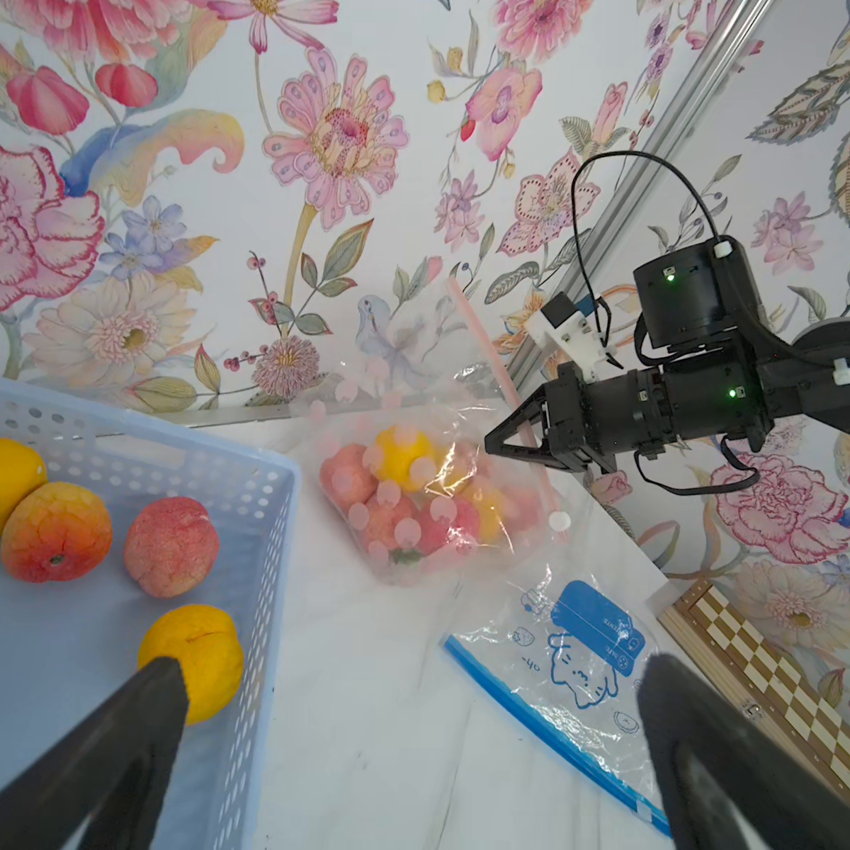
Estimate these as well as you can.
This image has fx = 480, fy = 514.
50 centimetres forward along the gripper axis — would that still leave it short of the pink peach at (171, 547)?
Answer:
no
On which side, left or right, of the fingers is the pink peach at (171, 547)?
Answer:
left
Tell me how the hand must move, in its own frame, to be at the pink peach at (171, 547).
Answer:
left: 17.4 centimetres, then down: 14.7 centimetres, then forward: 20.3 centimetres
